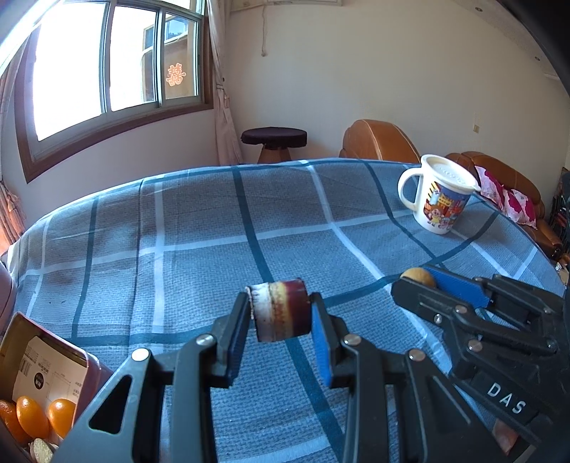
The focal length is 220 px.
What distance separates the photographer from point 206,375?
6.3cm

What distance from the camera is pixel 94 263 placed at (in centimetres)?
19.0

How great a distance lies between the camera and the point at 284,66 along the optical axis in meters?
1.689

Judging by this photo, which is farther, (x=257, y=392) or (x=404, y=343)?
(x=404, y=343)

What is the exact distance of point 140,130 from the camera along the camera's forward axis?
105.8cm

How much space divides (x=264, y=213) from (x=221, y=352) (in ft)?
0.670

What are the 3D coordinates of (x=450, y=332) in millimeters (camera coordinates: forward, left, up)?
(69, -77, -40)

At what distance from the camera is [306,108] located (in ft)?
6.388

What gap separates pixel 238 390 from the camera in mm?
118

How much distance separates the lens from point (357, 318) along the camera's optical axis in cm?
16.4

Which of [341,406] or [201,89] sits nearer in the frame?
[341,406]

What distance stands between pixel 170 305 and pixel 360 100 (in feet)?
7.876

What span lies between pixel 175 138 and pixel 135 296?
167.9cm

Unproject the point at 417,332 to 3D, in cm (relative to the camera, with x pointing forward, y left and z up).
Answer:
(14.3, -11.5, -7.4)

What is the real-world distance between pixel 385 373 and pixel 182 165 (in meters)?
1.899

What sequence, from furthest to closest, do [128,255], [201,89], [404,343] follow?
[201,89] > [128,255] > [404,343]

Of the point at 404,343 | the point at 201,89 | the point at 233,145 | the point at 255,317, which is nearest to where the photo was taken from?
the point at 255,317

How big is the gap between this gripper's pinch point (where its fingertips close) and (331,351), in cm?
6.2

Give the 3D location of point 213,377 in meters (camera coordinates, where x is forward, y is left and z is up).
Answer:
(0.065, 0.023, -0.048)

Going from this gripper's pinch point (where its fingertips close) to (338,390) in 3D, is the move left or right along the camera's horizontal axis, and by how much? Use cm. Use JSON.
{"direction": "right", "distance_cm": 4.1}

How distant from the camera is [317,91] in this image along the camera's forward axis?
181.3 cm

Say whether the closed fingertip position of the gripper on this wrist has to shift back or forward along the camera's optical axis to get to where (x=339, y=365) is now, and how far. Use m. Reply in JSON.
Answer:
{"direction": "back", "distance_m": 0.061}

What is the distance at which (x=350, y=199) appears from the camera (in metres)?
0.289

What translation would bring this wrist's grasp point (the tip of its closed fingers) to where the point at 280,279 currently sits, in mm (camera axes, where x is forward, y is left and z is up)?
(69, -2, 2)

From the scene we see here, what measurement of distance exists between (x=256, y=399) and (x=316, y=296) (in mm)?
81

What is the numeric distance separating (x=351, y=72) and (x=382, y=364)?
244.9 centimetres
